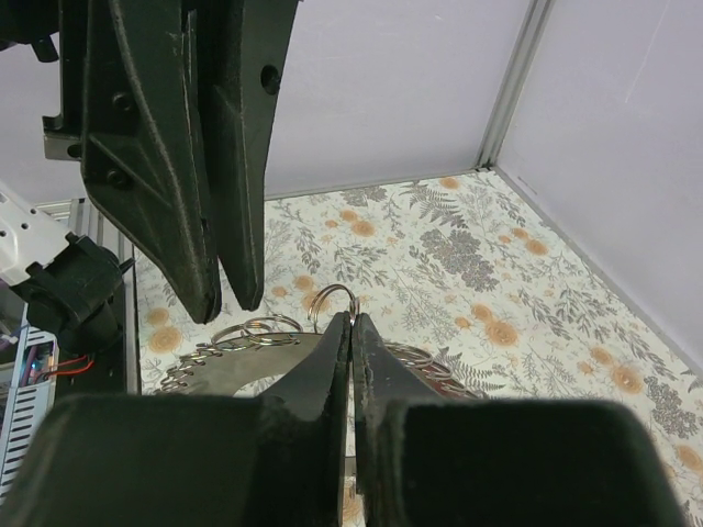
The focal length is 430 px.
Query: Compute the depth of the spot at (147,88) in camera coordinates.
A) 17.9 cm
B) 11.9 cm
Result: B
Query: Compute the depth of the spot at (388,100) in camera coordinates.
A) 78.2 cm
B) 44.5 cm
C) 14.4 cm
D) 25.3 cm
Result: A
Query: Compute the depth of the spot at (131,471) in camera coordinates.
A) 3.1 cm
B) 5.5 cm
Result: A
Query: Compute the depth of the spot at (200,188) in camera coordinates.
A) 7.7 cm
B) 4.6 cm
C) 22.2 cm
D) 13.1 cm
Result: D
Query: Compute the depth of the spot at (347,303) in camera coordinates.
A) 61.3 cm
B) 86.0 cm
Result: A
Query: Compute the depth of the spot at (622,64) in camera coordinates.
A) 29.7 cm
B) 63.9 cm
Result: B
